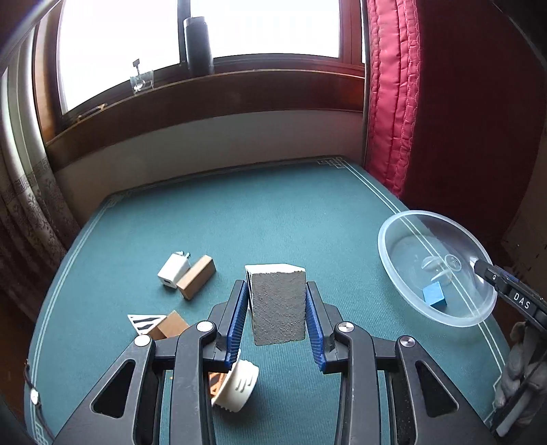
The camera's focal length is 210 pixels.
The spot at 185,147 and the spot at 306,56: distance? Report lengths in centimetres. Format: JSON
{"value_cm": 46.7}
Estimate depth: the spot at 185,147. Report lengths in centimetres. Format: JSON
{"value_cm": 50.1}
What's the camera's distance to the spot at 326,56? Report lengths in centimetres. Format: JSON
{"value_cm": 49.8}
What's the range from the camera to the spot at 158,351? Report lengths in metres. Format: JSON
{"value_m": 0.063}
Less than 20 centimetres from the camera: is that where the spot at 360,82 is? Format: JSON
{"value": false}
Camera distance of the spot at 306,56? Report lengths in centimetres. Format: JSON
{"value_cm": 48.2}
